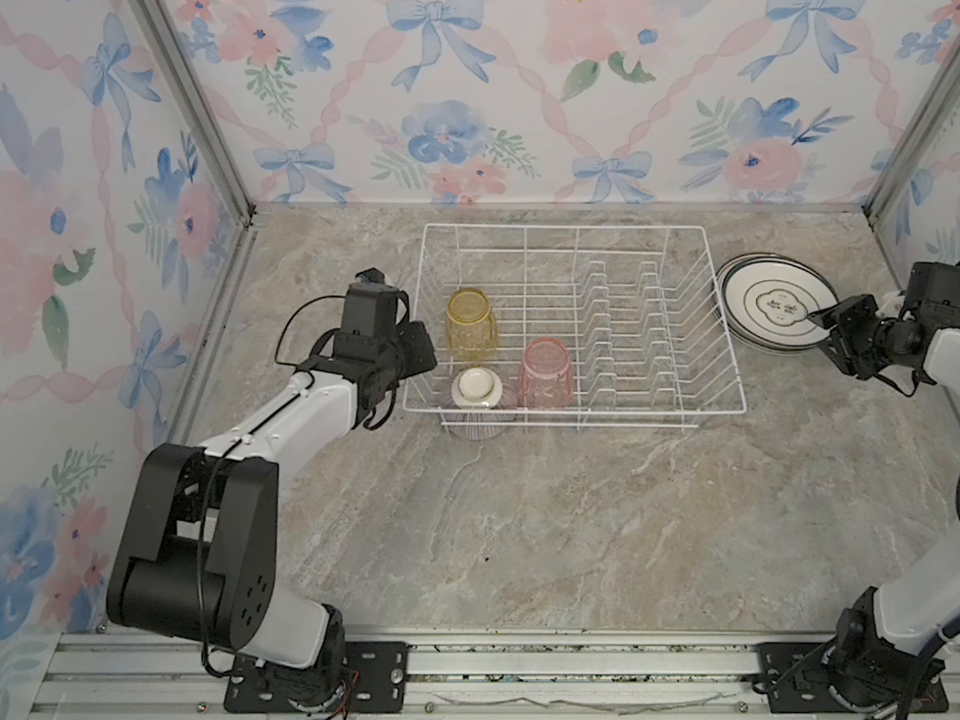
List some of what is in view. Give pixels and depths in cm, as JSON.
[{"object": "pink ribbed glass cup", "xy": [547, 376], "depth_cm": 87.6}, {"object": "yellow ribbed glass cup", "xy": [472, 332], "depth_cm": 94.6}, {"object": "white wire dish rack", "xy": [551, 327], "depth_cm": 106.3}, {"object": "small white ceramic bowl", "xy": [472, 387], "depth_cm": 90.9}]
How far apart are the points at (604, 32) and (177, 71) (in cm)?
65.0
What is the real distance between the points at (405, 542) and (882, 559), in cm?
61.1
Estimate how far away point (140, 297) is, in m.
0.925
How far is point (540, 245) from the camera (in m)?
1.178
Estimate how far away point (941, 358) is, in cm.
67.9
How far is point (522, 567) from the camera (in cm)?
83.5
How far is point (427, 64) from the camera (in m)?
1.043
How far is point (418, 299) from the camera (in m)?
0.961
